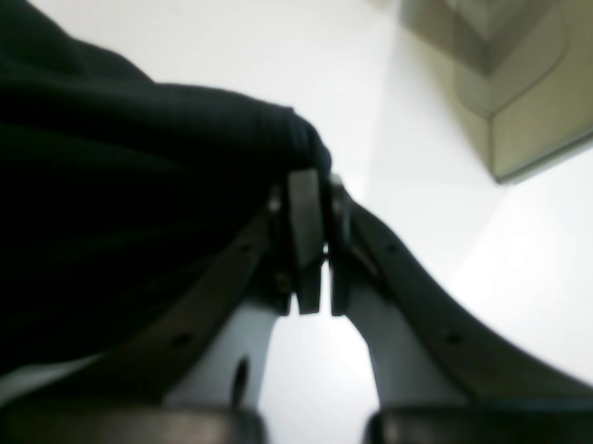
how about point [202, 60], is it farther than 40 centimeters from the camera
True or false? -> false
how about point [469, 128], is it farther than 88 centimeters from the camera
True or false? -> false
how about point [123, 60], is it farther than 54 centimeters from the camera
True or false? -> false
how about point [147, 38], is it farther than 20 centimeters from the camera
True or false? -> true
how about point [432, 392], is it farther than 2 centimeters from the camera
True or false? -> true
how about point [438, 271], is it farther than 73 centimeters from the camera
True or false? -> false
